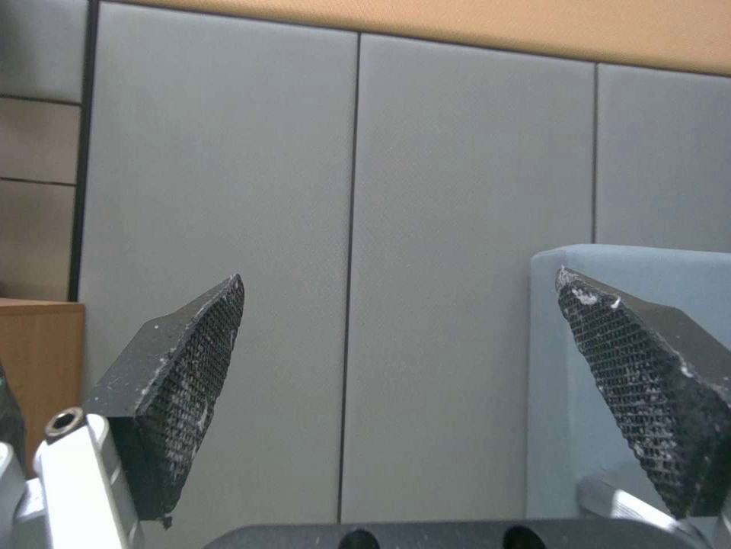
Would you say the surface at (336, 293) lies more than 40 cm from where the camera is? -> Yes.
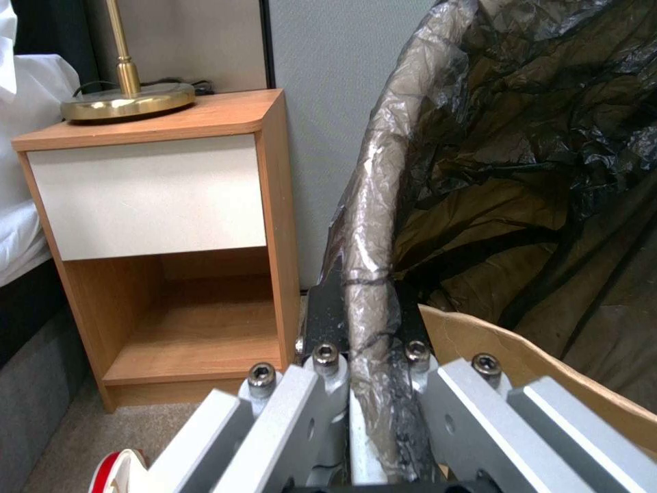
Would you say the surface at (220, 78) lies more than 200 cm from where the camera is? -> No.
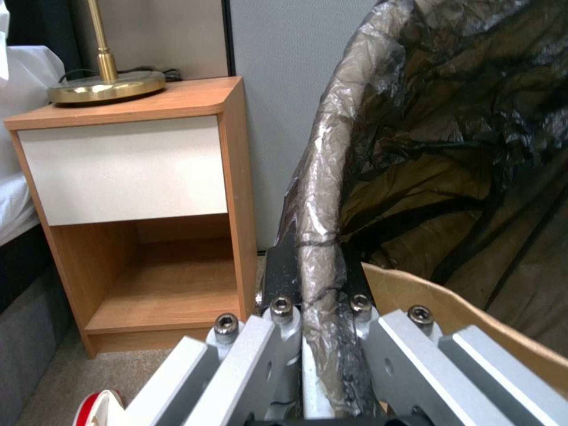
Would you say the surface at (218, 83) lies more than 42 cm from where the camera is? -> Yes.
